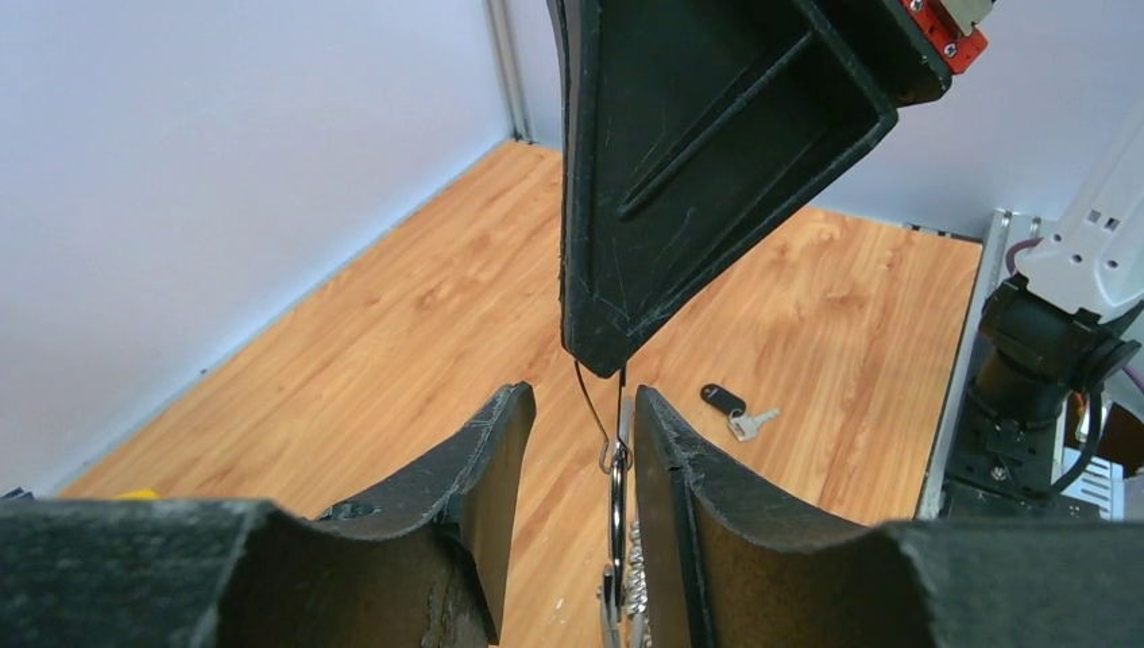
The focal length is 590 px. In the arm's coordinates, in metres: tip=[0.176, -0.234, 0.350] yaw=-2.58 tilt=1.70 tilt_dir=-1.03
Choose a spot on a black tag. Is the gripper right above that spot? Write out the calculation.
Black tag: pixel (717, 397)
Going straight down, the gripper lands at: (576, 398)
Offset right in the picture ≈ 0.086 m
Offset up in the picture ≈ 0.265 m
Picture right, in the arm's axes = (cos(yaw), sin(yaw)) = (cos(-2.58), sin(-2.58)) = (-0.846, -0.533)
Picture up, in the arm's axes = (-sin(yaw), cos(yaw)) = (0.533, -0.846)
Move = offset right × picture right + offset up × picture up = 0.086 × (-0.846, -0.533) + 0.265 × (0.533, -0.846) = (0.068, -0.270) m
New position = tip + move = (0.176, -0.234) + (0.068, -0.270) = (0.244, -0.504) m
Length of the move = √(0.068² + (-0.270)²) = 0.278 m
Lined up (within 0.02 m)? 0.278 ≥ 0.02, so no
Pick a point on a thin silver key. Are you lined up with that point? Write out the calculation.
Thin silver key: pixel (745, 425)
Going straight down, the gripper lands at: (576, 398)
Offset right in the picture ≈ 0.107 m
Offset up in the picture ≈ 0.233 m, after correcting for the viewing angle (in raw pixels, the point is below the landing spot)
Picture right, in the arm's axes = (cos(yaw), sin(yaw)) = (cos(-2.58), sin(-2.58)) = (-0.846, -0.533)
Picture up, in the arm's axes = (-sin(yaw), cos(yaw)) = (0.533, -0.846)
Move = offset right × picture right + offset up × picture up = 0.107 × (-0.846, -0.533) + 0.233 × (0.533, -0.846) = (0.034, -0.254) m
New position = tip + move = (0.176, -0.234) + (0.034, -0.254) = (0.210, -0.488) m
Length of the move = √(0.034² + (-0.254)²) = 0.256 m
Lined up (within 0.02 m)? 0.256 ≥ 0.02, so no
